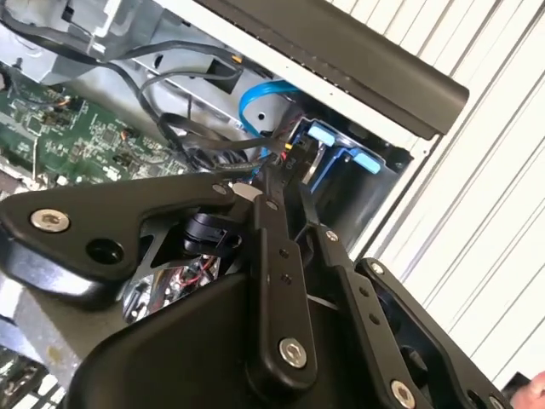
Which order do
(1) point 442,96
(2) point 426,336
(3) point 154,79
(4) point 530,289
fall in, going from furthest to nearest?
(4) point 530,289
(3) point 154,79
(1) point 442,96
(2) point 426,336

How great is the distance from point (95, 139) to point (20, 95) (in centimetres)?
8.9

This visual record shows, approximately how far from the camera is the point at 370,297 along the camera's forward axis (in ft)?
0.304

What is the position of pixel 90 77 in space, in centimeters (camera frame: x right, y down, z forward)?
(-18.9, -13.2, 35.1)

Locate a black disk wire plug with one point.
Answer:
[289,161]

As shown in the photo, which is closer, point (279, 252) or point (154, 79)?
point (279, 252)

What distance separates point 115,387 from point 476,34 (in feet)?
1.306

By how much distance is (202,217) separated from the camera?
103mm

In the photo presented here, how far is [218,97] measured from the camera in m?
0.258

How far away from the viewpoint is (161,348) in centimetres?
6.1

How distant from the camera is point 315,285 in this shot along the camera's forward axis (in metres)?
0.109

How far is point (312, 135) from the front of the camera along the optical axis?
7.95 inches

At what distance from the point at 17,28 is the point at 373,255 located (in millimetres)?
374

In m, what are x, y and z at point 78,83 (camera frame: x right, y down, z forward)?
(-0.203, -0.125, 0.352)

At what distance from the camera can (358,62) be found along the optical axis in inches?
7.19

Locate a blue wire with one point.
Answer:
(255, 95)

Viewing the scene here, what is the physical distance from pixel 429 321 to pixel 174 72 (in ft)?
0.788

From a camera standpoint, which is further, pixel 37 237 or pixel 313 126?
pixel 313 126

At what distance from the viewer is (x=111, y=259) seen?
0.073m
